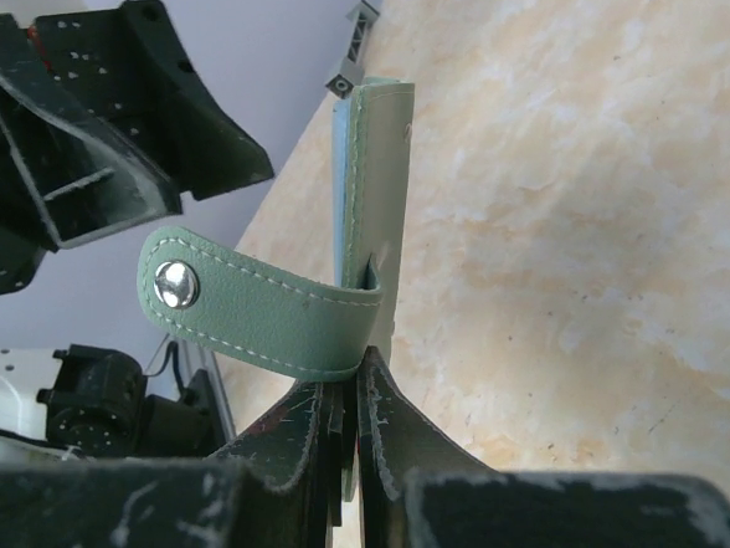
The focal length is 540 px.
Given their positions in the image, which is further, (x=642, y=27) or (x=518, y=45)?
(x=518, y=45)

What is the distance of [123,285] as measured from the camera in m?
0.77

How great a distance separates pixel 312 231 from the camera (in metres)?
0.56

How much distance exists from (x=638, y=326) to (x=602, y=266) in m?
0.04

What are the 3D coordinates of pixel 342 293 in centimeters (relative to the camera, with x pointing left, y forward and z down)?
(0.5, 10.8, 0.4)

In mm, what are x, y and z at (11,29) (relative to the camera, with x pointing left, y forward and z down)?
(152, 230, -105)

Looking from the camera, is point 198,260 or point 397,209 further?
point 397,209

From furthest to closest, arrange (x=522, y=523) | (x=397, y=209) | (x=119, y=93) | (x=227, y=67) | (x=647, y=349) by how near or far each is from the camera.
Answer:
(x=227, y=67)
(x=119, y=93)
(x=647, y=349)
(x=397, y=209)
(x=522, y=523)

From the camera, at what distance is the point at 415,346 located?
0.35m

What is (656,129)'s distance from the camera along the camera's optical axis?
0.27 m

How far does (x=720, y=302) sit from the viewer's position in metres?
0.21

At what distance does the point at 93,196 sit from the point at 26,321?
1.970 ft

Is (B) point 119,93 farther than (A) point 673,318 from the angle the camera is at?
Yes

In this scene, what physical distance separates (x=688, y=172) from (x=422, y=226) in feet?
0.62

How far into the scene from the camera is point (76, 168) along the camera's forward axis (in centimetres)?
24.6

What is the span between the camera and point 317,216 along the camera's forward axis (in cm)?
56.9

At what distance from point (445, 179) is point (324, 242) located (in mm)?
161

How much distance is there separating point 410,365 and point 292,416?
0.26 metres

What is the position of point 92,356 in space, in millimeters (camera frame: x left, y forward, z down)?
(246, 481, 74)

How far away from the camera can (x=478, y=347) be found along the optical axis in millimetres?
307

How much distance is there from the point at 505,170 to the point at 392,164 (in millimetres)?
241

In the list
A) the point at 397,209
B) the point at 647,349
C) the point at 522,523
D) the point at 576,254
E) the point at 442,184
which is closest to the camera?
the point at 522,523

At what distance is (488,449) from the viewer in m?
0.27
